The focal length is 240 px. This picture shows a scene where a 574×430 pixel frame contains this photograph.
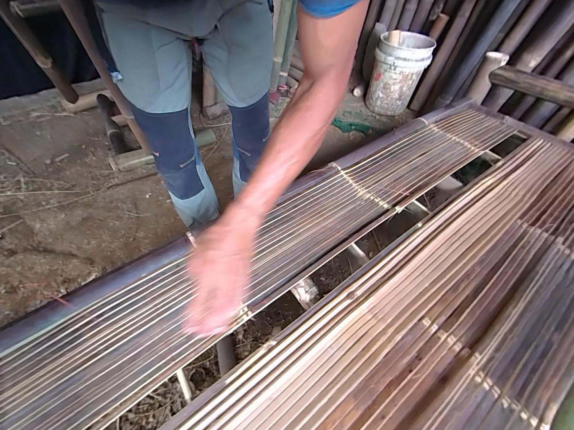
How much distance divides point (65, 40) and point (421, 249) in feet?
6.991

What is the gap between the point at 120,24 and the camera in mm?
427

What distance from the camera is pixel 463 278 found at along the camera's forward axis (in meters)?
0.492

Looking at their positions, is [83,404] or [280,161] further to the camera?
[83,404]

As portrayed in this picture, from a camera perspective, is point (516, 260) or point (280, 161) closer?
point (280, 161)

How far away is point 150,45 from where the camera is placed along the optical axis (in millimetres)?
451

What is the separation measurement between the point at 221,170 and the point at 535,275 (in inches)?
43.96

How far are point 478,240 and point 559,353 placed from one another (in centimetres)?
22.5

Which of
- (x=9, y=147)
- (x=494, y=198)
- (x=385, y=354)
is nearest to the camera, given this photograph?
(x=385, y=354)

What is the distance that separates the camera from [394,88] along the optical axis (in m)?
1.368

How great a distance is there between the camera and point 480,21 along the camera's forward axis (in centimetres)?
113.0

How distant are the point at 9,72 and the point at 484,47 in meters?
2.513

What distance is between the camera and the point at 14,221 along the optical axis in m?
0.967

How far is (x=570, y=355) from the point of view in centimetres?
41.2

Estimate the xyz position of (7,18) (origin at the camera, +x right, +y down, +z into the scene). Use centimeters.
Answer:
(-117.8, -82.7, 101.6)

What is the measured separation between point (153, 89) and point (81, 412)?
56.4 cm

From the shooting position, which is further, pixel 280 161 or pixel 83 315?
pixel 83 315

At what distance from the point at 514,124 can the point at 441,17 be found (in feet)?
2.922

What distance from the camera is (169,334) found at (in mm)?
419

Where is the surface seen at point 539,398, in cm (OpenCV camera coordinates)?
(38.7, 28.2, 37.0)

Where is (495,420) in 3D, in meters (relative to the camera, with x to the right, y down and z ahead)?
(0.304, 0.300, 0.352)

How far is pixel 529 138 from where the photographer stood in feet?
2.731

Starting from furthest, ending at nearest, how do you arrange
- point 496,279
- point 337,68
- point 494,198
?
point 494,198 > point 496,279 > point 337,68
